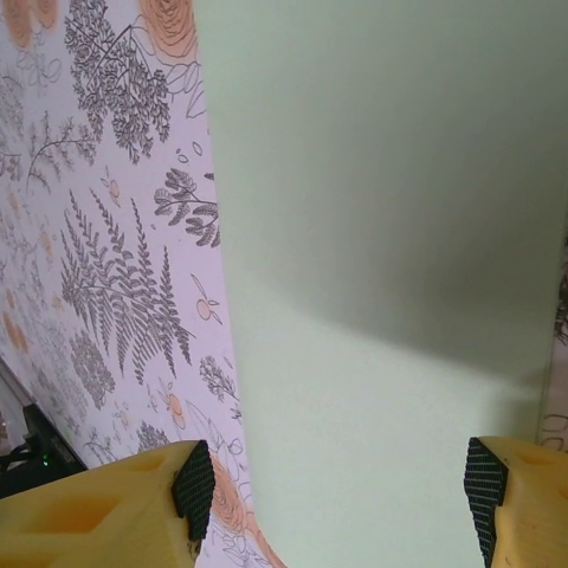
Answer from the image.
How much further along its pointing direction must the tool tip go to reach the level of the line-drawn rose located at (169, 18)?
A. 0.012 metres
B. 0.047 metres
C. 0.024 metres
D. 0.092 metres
D
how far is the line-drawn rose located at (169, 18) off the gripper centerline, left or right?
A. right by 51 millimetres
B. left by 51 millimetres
B
